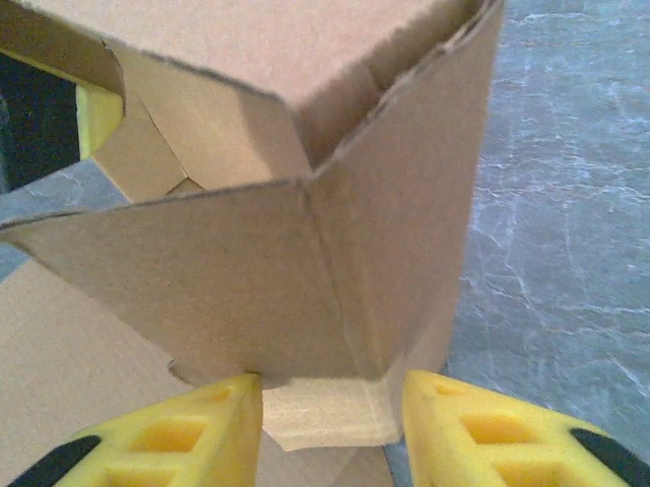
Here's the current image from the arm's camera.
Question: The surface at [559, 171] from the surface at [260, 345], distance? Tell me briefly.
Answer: Somewhere around 18.3 centimeters.

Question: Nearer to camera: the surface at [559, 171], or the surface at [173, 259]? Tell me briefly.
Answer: the surface at [173, 259]

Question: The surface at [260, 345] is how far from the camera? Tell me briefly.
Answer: It's about 8.3 centimeters away.

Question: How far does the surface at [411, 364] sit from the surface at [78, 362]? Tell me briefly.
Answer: It comes to 18.4 centimeters.

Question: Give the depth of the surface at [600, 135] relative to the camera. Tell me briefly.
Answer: Estimated at 20.4 centimeters.

